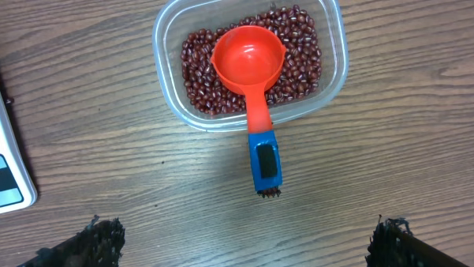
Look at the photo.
(1) tool tip to the scale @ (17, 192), distance please
[m]
Solution: 0.301
(2) To center the gripper on the bowl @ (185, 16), go left or right?
Solution: left
(3) How far does the arm still need to advance before the fingertips are even with the bowl in m?
Solution: 0.172
(4) For the fingertips to meet the scoop, what sideways, vertical and forward/back shift is required in m? Count left and down and forward as positive.
Solution: (0.002, -0.046, 0.191)
(5) How far do you have to raise or lower the gripper, in its own frame, to point straight at the bowl in m? Count down as positive.
Solution: -0.078
